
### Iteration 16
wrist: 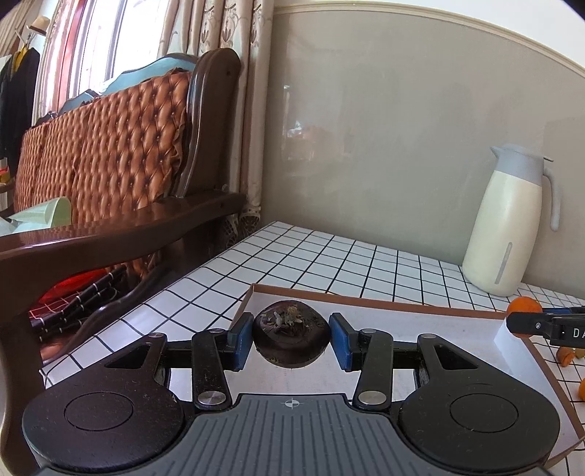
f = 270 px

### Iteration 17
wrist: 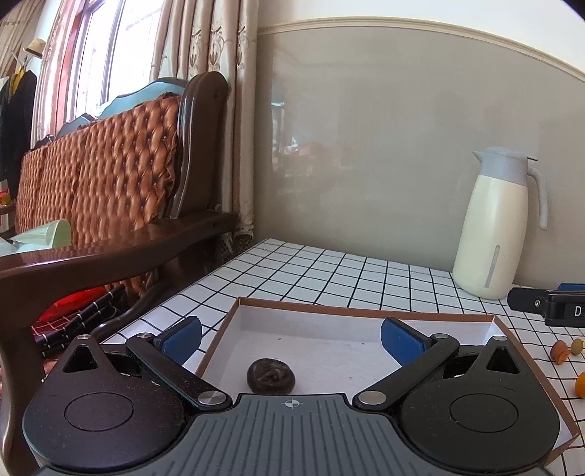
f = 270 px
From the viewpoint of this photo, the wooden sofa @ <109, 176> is 57.7 centimetres away.
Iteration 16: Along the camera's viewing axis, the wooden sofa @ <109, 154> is 55.1 centimetres out.
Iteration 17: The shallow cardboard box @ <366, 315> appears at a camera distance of 29.4 centimetres.
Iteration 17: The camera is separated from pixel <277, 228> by 68.4 centimetres.
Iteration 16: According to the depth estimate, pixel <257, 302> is 28.8 centimetres from the camera.
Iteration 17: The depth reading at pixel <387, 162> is 54.1 centimetres.
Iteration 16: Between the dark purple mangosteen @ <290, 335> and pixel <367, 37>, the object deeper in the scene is pixel <367, 37>.
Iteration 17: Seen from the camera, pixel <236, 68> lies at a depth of 54.4 centimetres.
